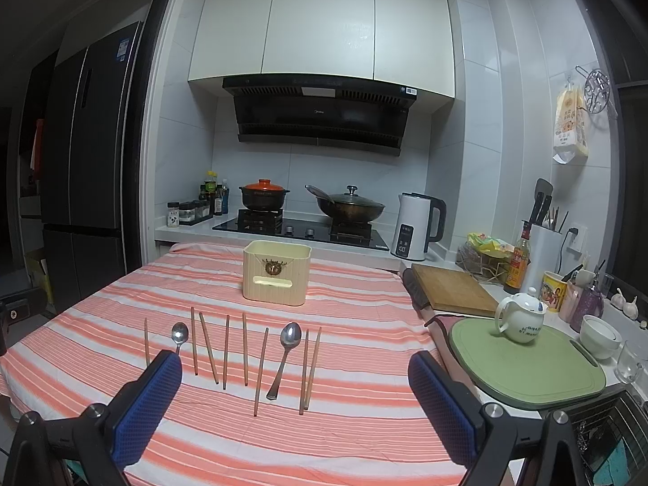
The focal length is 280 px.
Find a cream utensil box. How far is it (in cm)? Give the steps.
Pixel: (277, 268)
Edges: (243, 269), (308, 276)
Apparent size = √((308 - 243)² + (276 - 269)²) = 65 px
True size ≈ 15.9 cm
Distance from the camera = focal length × true size / apparent size = 280 × 15.9 / 65 = 68.5 cm
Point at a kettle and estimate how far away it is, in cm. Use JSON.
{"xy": [411, 237], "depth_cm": 93.3}
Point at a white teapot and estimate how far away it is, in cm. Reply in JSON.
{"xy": [521, 312], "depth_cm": 39.2}
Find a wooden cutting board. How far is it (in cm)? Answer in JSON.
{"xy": [451, 290], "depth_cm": 64.2}
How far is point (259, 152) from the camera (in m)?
1.49
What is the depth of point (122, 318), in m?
0.53
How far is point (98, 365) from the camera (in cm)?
37.6
